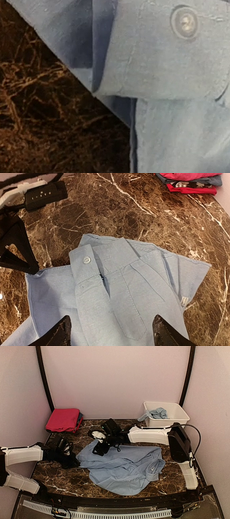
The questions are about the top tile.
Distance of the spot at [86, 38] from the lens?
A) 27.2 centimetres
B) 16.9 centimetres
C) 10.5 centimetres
C
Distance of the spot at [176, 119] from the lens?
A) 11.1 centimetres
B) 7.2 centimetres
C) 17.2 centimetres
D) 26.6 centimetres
A
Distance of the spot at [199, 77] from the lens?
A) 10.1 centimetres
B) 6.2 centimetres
A
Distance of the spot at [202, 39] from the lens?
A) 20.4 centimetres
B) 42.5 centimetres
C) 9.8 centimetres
C
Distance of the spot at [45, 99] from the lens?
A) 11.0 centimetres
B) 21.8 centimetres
A
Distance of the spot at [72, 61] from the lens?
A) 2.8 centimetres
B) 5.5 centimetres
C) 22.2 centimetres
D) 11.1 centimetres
D
